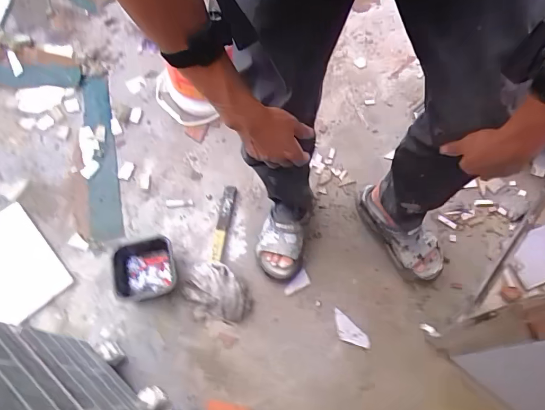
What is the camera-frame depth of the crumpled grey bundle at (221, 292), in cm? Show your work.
Edges: (182, 292), (249, 292)
Real size across the view ≈ 18.5 cm
Size in the image = 249 - 182 = 67 px
Focal length ≈ 390 px
Distance = focal length * real size / size in the image = 390 * 18.5 / 67 = 107.7 cm
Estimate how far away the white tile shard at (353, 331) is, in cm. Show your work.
Edges: (334, 312), (370, 346)
Real size across the view ≈ 13.3 cm
Size in the image = sqrt((370 - 334)^2 + (346 - 312)^2) = 50 px
Distance = focal length * real size / size in the image = 390 * 13.3 / 50 = 103.7 cm
